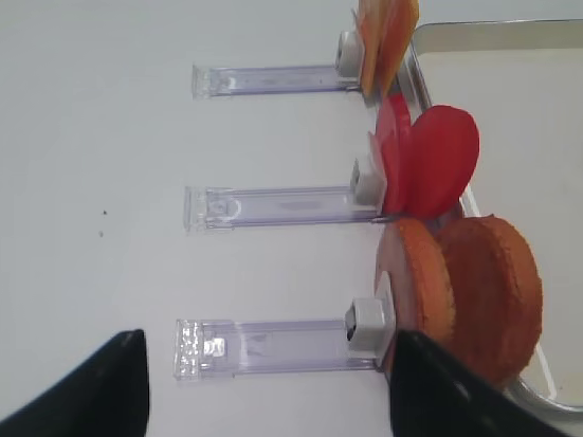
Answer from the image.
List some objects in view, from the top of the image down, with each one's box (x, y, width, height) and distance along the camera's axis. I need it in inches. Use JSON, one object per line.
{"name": "clear plastic rail", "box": [193, 65, 166, 33], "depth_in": 19.1}
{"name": "red oval disc", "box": [371, 93, 41, 122], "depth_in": 13.7}
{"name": "red oval disc", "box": [405, 105, 74, 114], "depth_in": 13.2}
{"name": "white plastic block", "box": [350, 156, 37, 55], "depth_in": 14.4}
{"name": "clear plastic rail", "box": [184, 186, 209, 46], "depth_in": 15.6}
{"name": "orange round disc", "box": [437, 217, 106, 171], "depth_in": 10.2}
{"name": "orange round disc", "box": [375, 219, 81, 127], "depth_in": 9.9}
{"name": "white plastic block", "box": [345, 273, 51, 90], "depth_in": 11.5}
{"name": "clear plastic rail", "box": [174, 320, 202, 61], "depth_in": 13.0}

